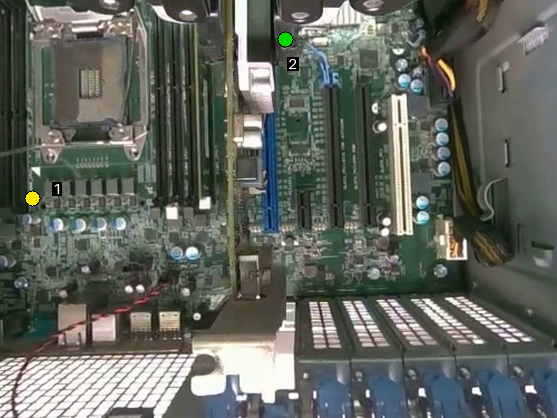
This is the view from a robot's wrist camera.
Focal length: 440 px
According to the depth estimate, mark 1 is 28.6 cm from the camera.
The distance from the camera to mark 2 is 13.0 cm.
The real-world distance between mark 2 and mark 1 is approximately 23.0 cm.
